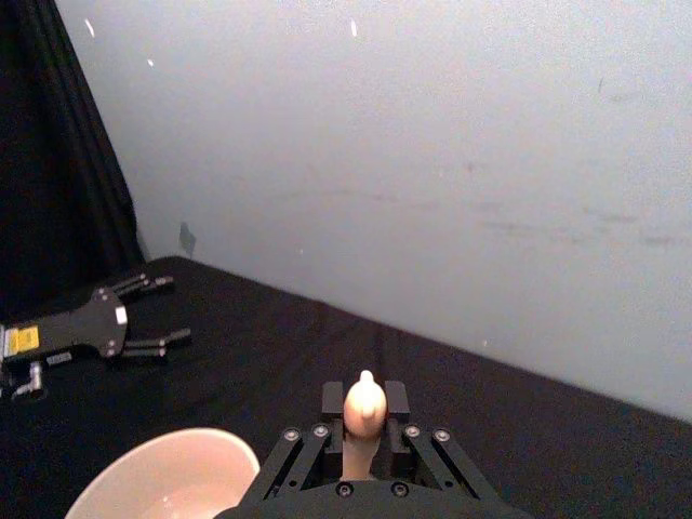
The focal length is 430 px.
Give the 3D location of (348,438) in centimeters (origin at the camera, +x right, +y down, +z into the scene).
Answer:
(0.2, 6.3, 14.9)

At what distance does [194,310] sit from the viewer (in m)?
0.674

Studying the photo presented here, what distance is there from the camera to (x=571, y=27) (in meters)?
0.324

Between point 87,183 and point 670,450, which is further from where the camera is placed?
point 87,183

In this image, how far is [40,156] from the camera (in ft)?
2.846

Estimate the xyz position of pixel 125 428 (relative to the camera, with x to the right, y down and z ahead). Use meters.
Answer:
(-0.230, 0.179, 0.447)

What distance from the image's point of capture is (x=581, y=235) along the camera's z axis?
0.379 meters

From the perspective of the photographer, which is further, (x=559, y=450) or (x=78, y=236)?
(x=78, y=236)

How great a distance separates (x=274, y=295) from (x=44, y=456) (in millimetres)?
349

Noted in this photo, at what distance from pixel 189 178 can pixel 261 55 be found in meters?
0.305

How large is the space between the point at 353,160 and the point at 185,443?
34.7 centimetres

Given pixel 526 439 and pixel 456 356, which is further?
pixel 456 356

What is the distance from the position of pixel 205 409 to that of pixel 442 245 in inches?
12.45

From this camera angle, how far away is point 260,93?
0.567 meters

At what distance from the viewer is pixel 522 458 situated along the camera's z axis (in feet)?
1.186

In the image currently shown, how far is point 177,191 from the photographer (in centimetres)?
81.0

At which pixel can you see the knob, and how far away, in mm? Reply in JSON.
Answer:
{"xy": [364, 403], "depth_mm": 144}

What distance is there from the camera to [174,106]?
0.706 meters
